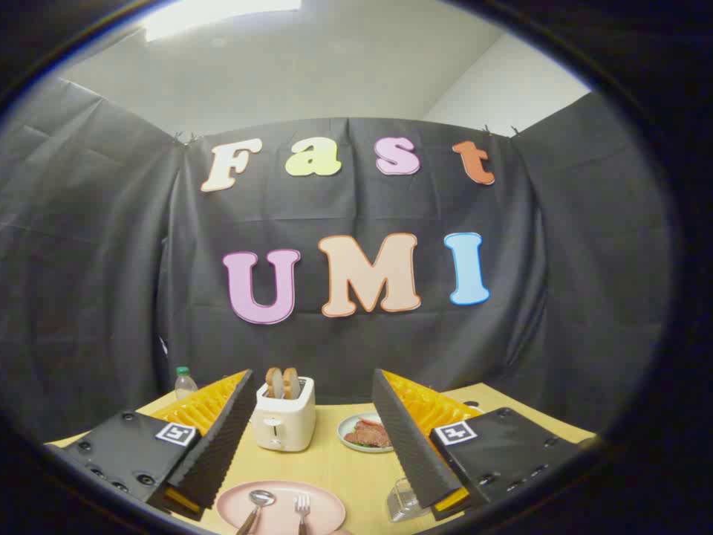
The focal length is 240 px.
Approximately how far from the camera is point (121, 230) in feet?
1.97

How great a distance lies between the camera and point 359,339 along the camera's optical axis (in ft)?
2.61

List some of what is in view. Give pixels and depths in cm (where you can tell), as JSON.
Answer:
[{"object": "white toaster", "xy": [284, 420], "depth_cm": 37.7}, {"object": "green cap", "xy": [183, 371], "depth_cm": 39.4}, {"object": "wire cutlery holder", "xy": [403, 500]}, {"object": "pink plate", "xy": [281, 499]}]

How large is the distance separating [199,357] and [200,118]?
1.80 metres

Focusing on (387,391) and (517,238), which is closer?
(387,391)

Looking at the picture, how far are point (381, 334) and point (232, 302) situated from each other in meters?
0.55

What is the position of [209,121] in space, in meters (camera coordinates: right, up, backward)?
(-1.026, 1.289, -1.246)

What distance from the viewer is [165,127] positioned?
0.95 metres

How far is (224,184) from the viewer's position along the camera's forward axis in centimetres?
88.5

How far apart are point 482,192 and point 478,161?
0.21 meters

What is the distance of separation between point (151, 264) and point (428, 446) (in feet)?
3.54

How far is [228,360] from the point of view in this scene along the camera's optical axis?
0.76 meters

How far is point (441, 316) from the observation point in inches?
32.08

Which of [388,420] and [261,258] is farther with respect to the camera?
[261,258]

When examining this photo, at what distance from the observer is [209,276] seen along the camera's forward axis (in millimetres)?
810

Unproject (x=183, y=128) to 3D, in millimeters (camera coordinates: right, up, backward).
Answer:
(-1084, 1104, -1041)

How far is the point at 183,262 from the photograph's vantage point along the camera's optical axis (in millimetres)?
802

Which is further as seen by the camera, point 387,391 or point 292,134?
point 292,134
